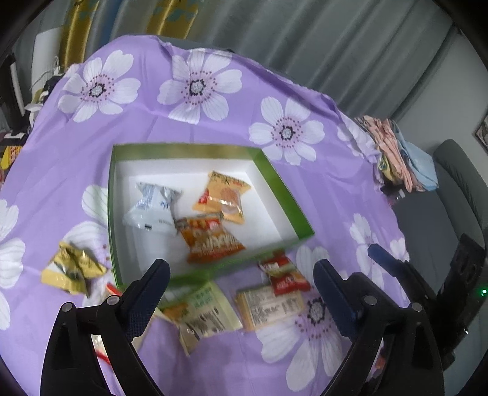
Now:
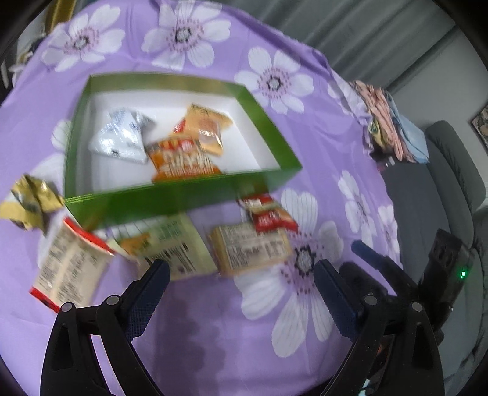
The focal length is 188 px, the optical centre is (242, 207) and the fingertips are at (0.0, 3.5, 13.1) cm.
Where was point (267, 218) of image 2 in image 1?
[283, 282]
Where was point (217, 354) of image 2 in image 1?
[239, 390]
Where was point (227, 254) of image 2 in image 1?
[251, 314]
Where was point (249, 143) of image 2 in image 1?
[267, 206]
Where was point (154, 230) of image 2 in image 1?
[190, 299]
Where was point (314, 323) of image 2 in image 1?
[323, 361]
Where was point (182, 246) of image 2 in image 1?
[214, 310]
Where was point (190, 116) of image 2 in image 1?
[212, 185]
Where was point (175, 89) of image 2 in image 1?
[196, 156]
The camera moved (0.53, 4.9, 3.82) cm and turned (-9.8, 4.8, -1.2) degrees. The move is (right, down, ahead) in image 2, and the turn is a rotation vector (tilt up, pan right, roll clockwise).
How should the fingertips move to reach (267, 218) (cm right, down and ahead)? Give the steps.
Same point in image 1: (283, 282)
Lens distortion: too large to triangulate
Estimated depth ≈ 21.7 cm
Right of the camera = (x − centre x) × depth / focal length = (267 − 242) × 21.7 / 188 = 2.9 cm
Down from the camera = (y − centre y) × depth / focal length = (218 − 207) × 21.7 / 188 = 1.3 cm
Offset = (right, down, depth) − fingertips = (2.9, 1.3, 21.7) − (0.0, 3.5, 13.1) = (2.9, -2.2, 8.6) cm
Between the fingers? no
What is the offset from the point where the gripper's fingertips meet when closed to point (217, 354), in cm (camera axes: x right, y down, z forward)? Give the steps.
Same point in image 1: (239, 390)
Lens distortion: too large to triangulate
Estimated depth ≈ 14.7 cm
Right of the camera ≈ -2.6 cm
Down from the camera ≈ 14.9 cm
Offset = (right, down, depth) − fingertips = (-2.6, 14.9, 14.7) − (0.0, 3.5, 13.1) = (-2.6, 11.4, 1.6) cm
Between the fingers? no
